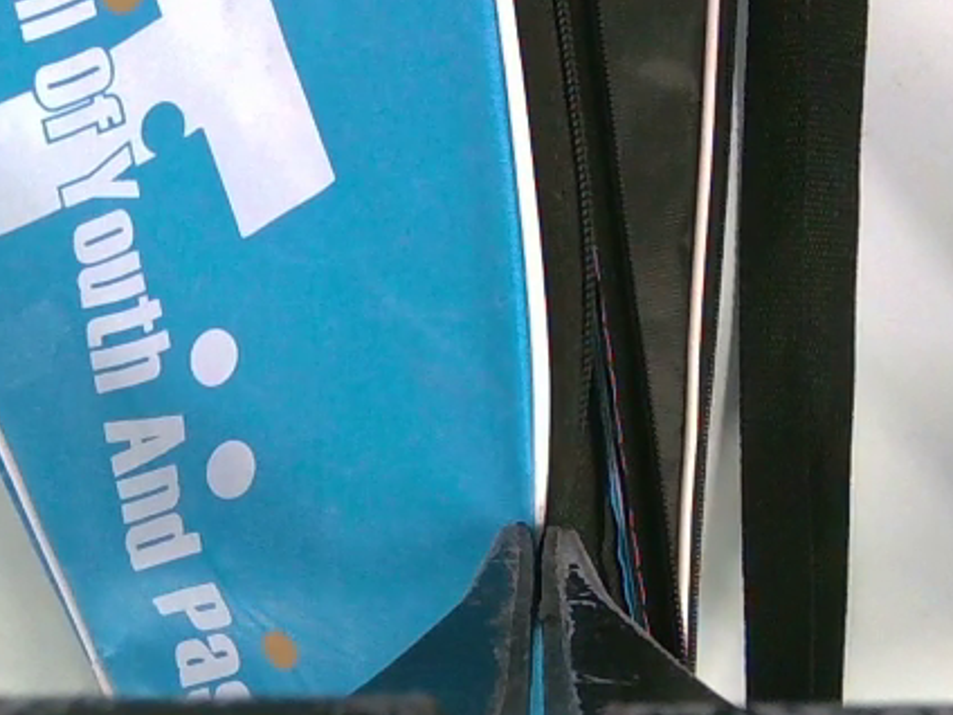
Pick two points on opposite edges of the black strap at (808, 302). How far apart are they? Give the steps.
Real size: about 3.4 cm
Endpoints: (740, 299), (852, 304)
Size in pixels = sqrt((852 - 740)^2 + (304 - 299)^2) = 112 px
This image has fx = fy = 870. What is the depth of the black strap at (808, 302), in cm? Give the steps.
Depth = focal length * real size / size in pixels = 870 * 3.4 / 112 = 26.4 cm
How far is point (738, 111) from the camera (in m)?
0.249
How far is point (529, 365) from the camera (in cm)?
16.2
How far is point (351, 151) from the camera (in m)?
0.165
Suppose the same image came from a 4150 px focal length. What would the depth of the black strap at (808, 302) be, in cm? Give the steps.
Depth = focal length * real size / size in pixels = 4150 * 3.4 / 112 = 126.0 cm
